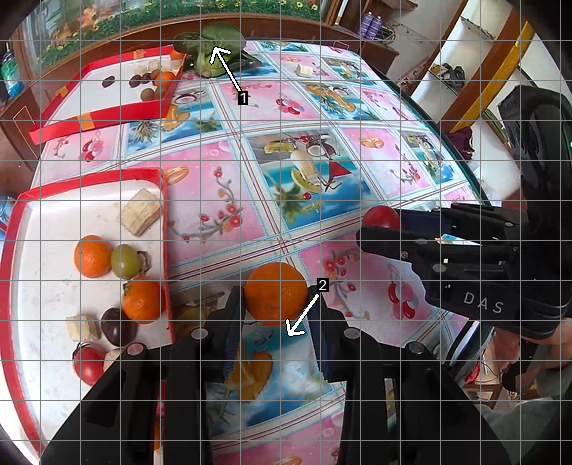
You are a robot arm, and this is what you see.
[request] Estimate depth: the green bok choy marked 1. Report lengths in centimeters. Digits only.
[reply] 25.5
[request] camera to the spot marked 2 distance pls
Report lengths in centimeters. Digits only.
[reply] 16.5
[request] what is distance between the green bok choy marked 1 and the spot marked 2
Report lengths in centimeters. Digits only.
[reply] 41.0
